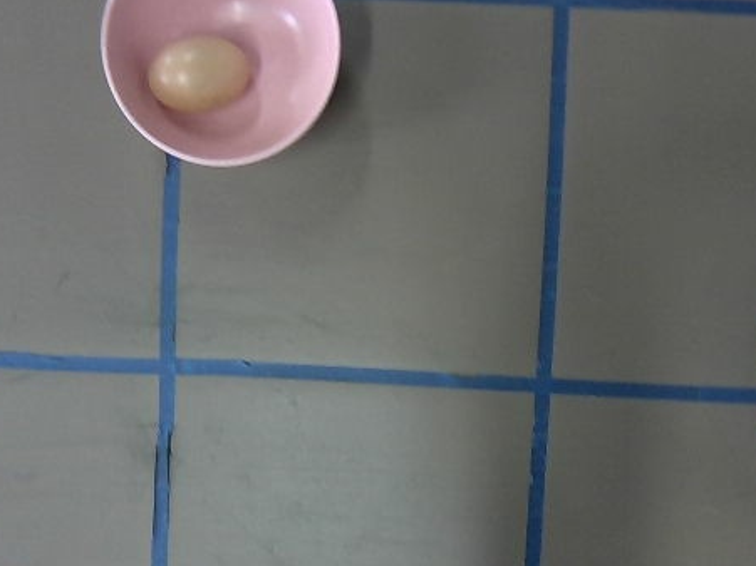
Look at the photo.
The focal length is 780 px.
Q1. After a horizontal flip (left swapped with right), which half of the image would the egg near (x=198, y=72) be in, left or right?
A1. right

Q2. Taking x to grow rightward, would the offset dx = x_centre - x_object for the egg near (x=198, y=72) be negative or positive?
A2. positive

